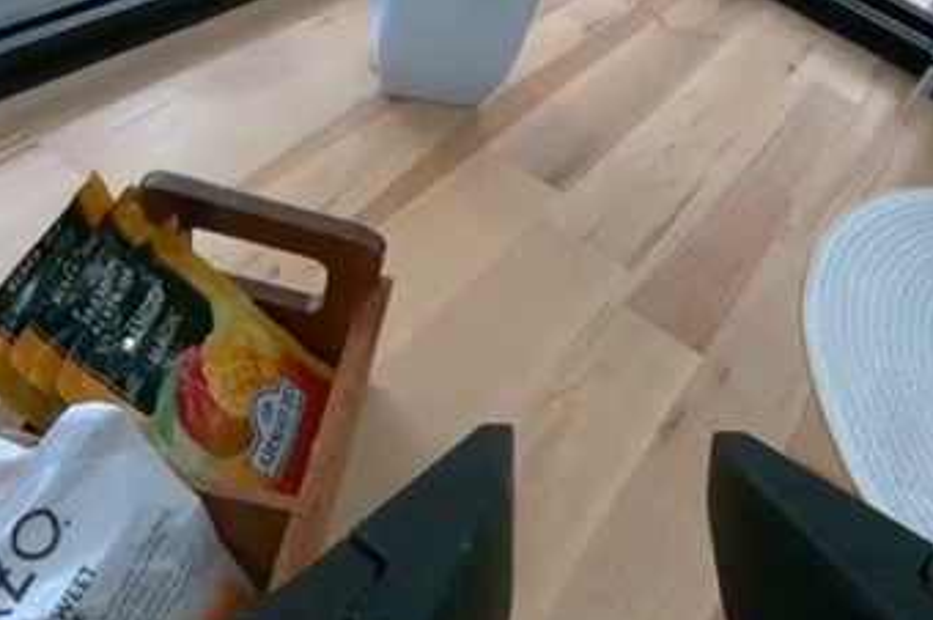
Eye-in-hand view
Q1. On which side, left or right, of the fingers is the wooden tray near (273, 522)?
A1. left

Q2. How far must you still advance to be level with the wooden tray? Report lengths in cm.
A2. 8 cm

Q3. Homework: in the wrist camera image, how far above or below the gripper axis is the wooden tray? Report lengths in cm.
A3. 6 cm down

